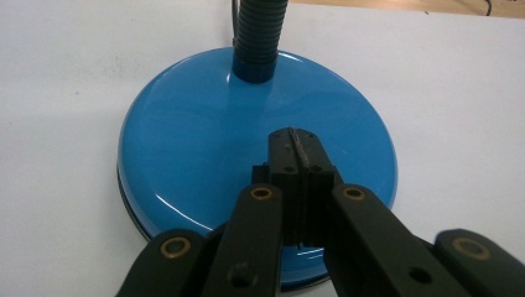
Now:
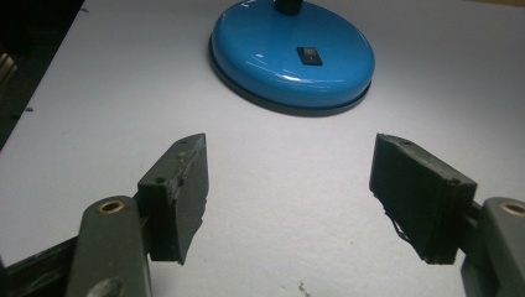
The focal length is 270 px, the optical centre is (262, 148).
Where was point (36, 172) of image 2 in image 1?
out of view
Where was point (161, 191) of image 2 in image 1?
on the gripper
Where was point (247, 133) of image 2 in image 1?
out of view
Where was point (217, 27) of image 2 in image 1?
[125, 126]
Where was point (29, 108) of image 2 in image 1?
out of view
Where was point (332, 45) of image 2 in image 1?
[326, 143]
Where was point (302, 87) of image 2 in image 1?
hidden
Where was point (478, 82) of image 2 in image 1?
out of view
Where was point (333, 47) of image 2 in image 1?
[328, 149]
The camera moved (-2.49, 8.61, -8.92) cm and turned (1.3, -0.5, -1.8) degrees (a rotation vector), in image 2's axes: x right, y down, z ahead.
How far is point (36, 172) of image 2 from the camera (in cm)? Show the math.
Same point in image 1: out of view, so can't triangulate
Depth by eye: about 13.9 cm
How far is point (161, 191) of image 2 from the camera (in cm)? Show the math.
Same point in image 1: it moves with the camera, so can't triangulate
Depth by eye: about 6.7 cm
